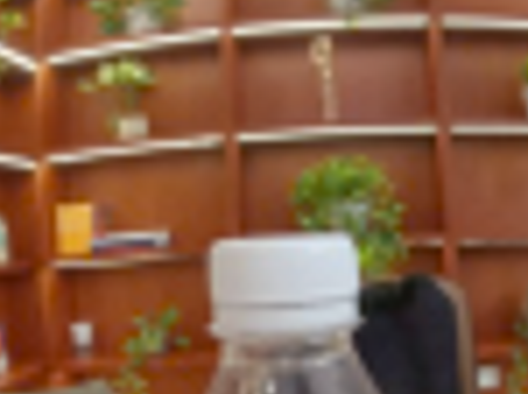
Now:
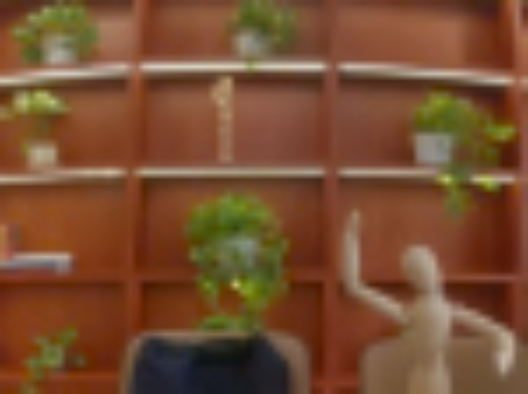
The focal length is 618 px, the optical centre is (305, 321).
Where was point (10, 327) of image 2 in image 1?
[104, 310]
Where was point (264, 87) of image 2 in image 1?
[363, 46]
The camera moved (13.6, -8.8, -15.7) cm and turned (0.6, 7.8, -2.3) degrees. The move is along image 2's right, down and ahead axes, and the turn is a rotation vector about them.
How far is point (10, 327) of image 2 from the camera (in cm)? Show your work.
Same point in image 1: (104, 310)
Lens distortion: too large to triangulate
Depth by eye ~ 264.8 cm
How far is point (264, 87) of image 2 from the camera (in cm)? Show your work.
Same point in image 1: (363, 46)
Lens distortion: too large to triangulate
Depth by eye ~ 251.2 cm
